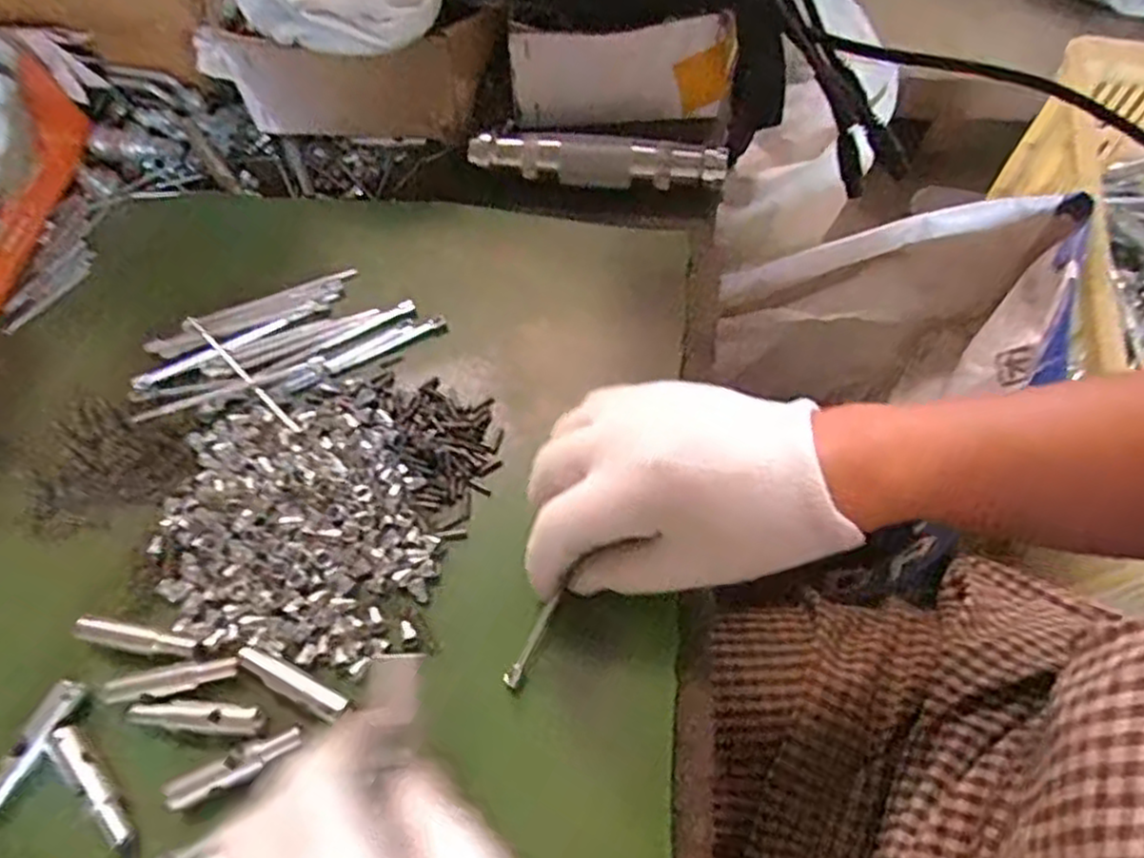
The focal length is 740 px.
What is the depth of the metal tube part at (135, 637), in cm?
30.2
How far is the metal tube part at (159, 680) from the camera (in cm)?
29.3
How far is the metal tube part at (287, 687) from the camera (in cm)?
29.3
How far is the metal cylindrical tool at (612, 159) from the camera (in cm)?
40.7
